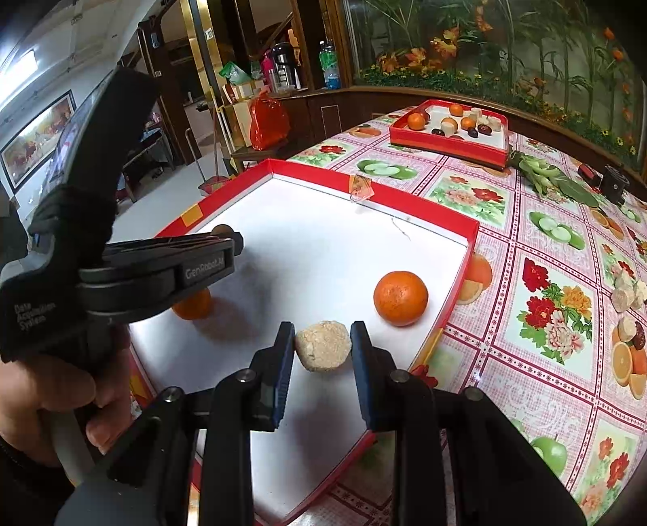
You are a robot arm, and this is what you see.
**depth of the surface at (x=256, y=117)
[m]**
Approximately 1.165 meters.

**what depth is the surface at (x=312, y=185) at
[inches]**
About 10.9 inches.

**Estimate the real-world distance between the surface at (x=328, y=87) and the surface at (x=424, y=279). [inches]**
56.5 inches

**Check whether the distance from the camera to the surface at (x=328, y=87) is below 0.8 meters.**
no

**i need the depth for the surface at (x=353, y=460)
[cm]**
That's 8.6 centimeters.

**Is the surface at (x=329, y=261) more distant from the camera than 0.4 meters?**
no

